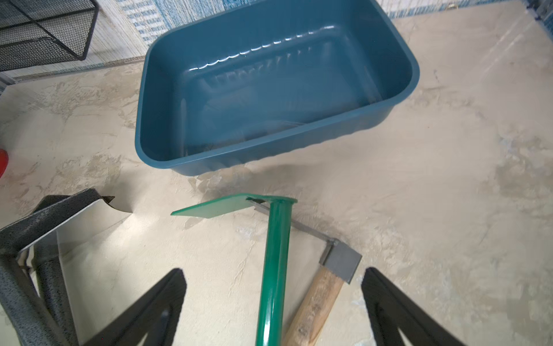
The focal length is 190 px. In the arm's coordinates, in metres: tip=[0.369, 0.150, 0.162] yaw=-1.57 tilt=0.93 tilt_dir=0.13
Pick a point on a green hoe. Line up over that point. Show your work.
Green hoe: at (275, 270)
Spot straight below the gripper: (294, 277)
Gap right in the picture ~ -0.014 m
Gap up in the picture ~ 0.006 m
Picture right, in the arm's axes = (cos(yaw), sin(yaw)) = (cos(-1.57), sin(-1.57)) = (0.001, -1.000)
Picture up, in the arm's axes = (-sin(yaw), cos(yaw)) = (1.000, 0.001)
Move = gap right * picture right + gap up * picture up = -0.014 * (0.001, -1.000) + 0.006 * (1.000, 0.001) = (0.006, 0.014) m
Goal = tip + move = (0.369, 0.150) + (0.006, 0.014) = (0.375, 0.164) m
Distance to move = sqrt(0.006**2 + 0.014**2) = 0.015 m
Already lined up (within 0.02 m)? 0.015 < 0.02, so yes
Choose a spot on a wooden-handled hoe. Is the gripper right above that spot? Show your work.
Wooden-handled hoe: at (316, 305)
Spot straight below the gripper: (294, 277)
Gap right in the picture ~ 0.023 m
Gap up in the picture ~ -0.023 m
Picture right, in the arm's axes = (cos(yaw), sin(yaw)) = (cos(-1.57), sin(-1.57)) = (0.001, -1.000)
Picture up, in the arm's axes = (-sin(yaw), cos(yaw)) = (1.000, 0.001)
Move = gap right * picture right + gap up * picture up = 0.023 * (0.001, -1.000) + (-0.023) * (1.000, 0.001) = (-0.023, -0.023) m
Goal = tip + move = (0.369, 0.150) + (-0.023, -0.023) = (0.346, 0.127) m
Distance to move = sqrt((-0.023)**2 + (-0.023)**2) = 0.033 m
Lined up (within 0.02 m)? 0.033 >= 0.02, so no
